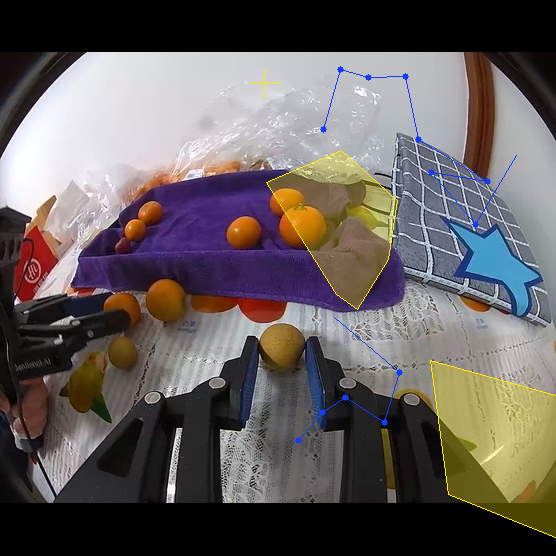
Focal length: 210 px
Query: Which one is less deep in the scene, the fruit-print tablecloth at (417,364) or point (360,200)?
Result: the fruit-print tablecloth at (417,364)
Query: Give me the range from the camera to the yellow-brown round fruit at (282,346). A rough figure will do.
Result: 0.11 meters
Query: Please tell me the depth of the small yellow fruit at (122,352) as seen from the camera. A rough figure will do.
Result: 0.12 meters
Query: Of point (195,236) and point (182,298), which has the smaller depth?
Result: point (182,298)
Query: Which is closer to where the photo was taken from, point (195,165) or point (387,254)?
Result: point (387,254)
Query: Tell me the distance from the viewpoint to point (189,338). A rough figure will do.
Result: 0.15 meters
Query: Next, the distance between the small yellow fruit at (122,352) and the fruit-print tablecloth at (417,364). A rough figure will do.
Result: 0.21 meters
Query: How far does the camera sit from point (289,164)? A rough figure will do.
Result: 0.28 meters
